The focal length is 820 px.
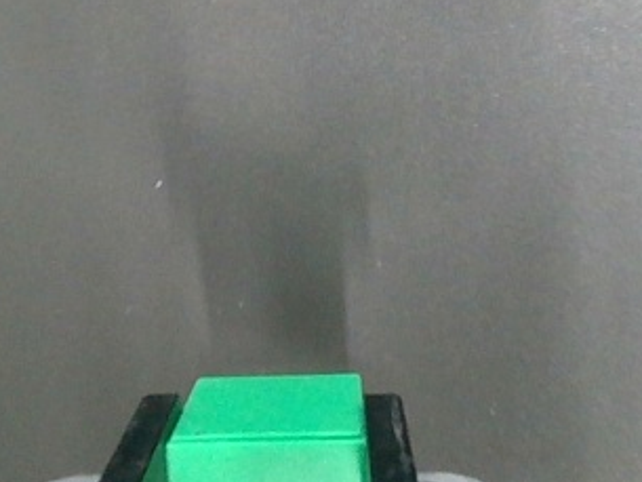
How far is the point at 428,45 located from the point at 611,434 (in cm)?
10.0

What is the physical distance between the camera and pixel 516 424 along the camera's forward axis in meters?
0.199

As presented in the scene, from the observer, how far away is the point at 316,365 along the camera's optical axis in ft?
0.682

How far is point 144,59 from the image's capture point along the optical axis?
0.204 metres

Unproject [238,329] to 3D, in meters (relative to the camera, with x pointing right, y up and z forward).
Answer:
(-0.021, -0.022, 0.210)

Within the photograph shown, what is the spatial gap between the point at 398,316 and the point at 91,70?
3.93 inches

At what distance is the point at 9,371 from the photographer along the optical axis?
0.228 metres

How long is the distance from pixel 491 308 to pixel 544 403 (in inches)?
1.00

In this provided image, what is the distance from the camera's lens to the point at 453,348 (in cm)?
19.9

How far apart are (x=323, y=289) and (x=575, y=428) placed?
0.068m

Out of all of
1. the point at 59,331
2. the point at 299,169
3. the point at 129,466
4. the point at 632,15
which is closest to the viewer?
the point at 129,466

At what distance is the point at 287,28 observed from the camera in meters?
0.194

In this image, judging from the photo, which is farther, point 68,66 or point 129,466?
point 68,66

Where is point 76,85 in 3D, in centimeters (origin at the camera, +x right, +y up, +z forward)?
(-6.3, 4.1, 20.9)

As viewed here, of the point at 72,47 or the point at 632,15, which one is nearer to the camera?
the point at 632,15

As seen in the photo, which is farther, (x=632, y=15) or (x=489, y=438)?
(x=489, y=438)

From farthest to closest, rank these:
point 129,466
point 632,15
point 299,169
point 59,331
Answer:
point 59,331
point 299,169
point 632,15
point 129,466

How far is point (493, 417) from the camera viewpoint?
0.199 meters

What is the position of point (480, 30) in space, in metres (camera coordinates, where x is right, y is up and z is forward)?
(0.037, 0.049, 0.185)

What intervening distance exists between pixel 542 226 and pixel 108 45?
116mm

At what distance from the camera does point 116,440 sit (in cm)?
22.4

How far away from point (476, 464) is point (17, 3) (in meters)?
0.165

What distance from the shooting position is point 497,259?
0.633 feet
